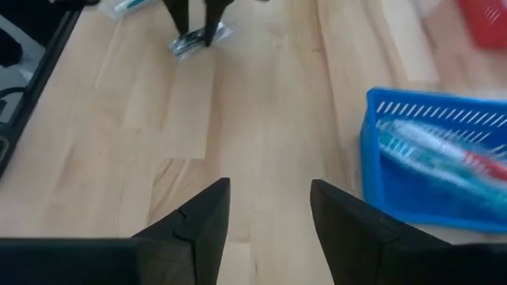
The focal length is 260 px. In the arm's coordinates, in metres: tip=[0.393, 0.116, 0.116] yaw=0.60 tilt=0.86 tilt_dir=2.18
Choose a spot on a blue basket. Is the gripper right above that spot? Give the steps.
Blue basket: at (398, 192)
Going straight down, the gripper lands at: (265, 235)
Offset right in the picture ≈ 0.124 m
Offset up in the picture ≈ 0.038 m
Picture right, in the arm's axes = (cos(yaw), sin(yaw)) = (cos(0.60), sin(0.60)) = (0.825, 0.565)
Picture up, in the arm's axes = (-sin(yaw), cos(yaw)) = (-0.565, 0.825)
Move = offset right × picture right + offset up × picture up = 0.124 × (0.825, 0.565) + 0.038 × (-0.565, 0.825) = (0.081, 0.101) m
Target = tip + move = (0.393, 0.116) + (0.081, 0.101) = (0.474, 0.217) m
Length of the move = √(0.081² + 0.101²) = 0.129 m
Lined up (within 0.02 m)? 0.129 ≥ 0.02, so no
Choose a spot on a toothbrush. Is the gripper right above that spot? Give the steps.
Toothbrush: at (483, 165)
Going straight down, the gripper lands at: (265, 235)
Offset right in the picture ≈ 0.162 m
Offset up in the picture ≈ 0.042 m
Picture right, in the arm's axes = (cos(yaw), sin(yaw)) = (cos(0.60), sin(0.60)) = (0.825, 0.565)
Picture up, in the arm's axes = (-sin(yaw), cos(yaw)) = (-0.565, 0.825)
Move = offset right × picture right + offset up × picture up = 0.162 × (0.825, 0.565) + 0.042 × (-0.565, 0.825) = (0.110, 0.126) m
Target = tip + move = (0.393, 0.116) + (0.110, 0.126) = (0.503, 0.242) m
Length of the move = √(0.110² + 0.126²) = 0.167 m
Lined up (within 0.02 m)? 0.167 ≥ 0.02, so no
